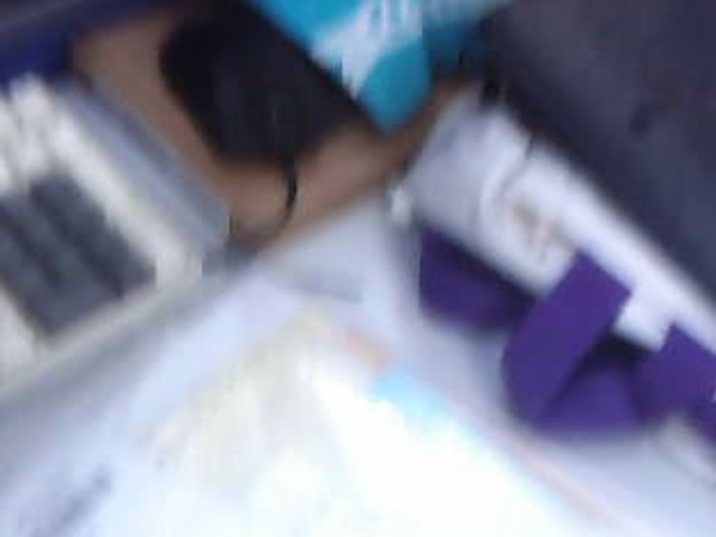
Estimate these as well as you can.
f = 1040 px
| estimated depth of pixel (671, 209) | 50.9 cm. |
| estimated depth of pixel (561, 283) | 49.0 cm. |
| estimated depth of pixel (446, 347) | 53.0 cm. |
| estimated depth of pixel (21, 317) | 45.6 cm. |
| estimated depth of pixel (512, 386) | 49.5 cm. |
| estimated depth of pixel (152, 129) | 55.8 cm. |
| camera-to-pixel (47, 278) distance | 46.6 cm. |
